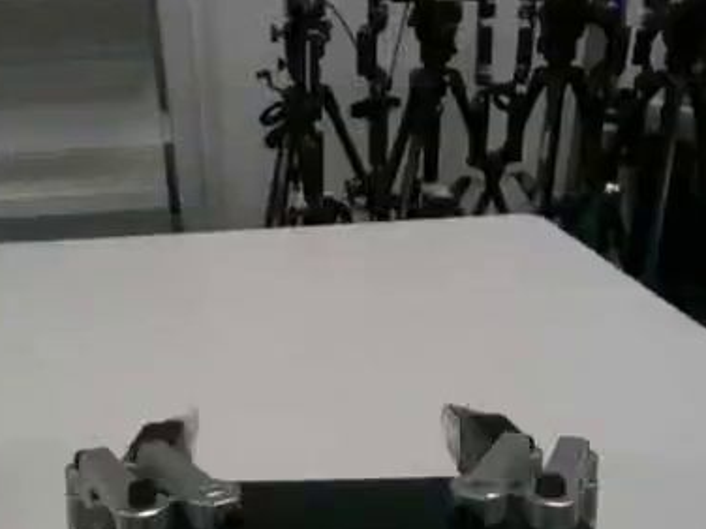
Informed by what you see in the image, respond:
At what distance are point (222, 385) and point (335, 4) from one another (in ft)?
4.570

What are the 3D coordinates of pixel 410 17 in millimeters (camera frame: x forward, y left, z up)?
(1290, -112, 497)

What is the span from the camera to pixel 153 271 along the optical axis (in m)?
0.593

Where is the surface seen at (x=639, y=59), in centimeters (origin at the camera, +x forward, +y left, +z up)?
(151.2, -66.3, 47.6)

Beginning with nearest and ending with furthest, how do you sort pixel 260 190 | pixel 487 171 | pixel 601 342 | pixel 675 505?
pixel 675 505, pixel 601 342, pixel 487 171, pixel 260 190

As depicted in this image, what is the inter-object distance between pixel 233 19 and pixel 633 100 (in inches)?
37.33

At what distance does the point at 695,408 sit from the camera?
1.259ft

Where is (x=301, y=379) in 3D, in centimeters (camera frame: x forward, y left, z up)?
(41.3, 3.5, -7.7)

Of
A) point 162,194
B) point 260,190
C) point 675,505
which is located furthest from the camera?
point 260,190

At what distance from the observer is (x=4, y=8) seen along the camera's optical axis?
4.285 feet

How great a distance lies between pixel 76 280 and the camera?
573 mm

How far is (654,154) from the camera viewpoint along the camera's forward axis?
1.374 m

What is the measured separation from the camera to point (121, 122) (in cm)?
141.4

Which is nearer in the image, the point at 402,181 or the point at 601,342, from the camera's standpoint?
the point at 601,342

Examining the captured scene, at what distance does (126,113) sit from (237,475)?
1.264 metres

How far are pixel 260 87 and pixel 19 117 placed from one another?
0.574 m

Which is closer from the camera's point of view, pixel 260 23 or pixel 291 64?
pixel 291 64

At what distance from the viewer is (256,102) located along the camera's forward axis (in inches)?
62.69

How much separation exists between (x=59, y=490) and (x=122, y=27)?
1273 millimetres

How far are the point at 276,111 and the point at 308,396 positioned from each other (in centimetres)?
109.7

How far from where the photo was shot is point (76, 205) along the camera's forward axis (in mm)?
1077

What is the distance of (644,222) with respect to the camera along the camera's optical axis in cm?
136.4
